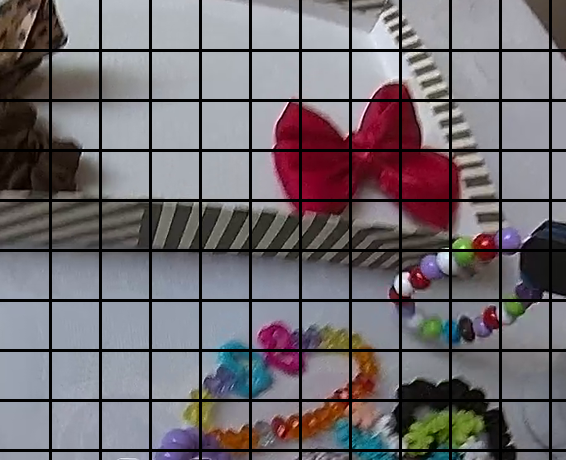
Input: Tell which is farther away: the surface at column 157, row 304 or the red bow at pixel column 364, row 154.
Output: The red bow at pixel column 364, row 154.
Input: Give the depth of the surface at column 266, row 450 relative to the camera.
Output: Approximately 18.0 cm.
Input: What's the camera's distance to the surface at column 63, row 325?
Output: Approximately 17.9 cm.
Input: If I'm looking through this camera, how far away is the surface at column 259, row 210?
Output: Approximately 19.5 cm.
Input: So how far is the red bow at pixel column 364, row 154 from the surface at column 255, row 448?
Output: Approximately 15.7 cm.
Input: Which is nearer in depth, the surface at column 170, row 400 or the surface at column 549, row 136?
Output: The surface at column 170, row 400.
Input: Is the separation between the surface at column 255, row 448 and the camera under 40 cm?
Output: Yep.
